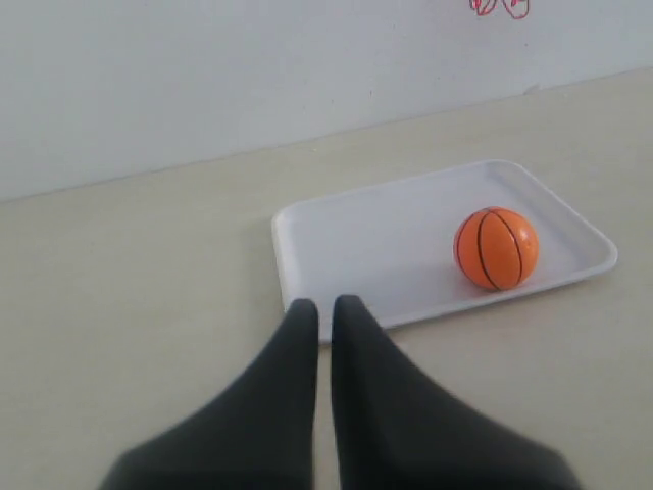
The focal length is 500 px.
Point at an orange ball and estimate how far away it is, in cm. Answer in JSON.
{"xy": [495, 242], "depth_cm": 35.7}
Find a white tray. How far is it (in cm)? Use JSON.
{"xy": [378, 244], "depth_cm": 46.4}
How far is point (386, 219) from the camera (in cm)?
49.7
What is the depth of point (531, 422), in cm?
29.5
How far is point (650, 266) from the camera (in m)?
0.384
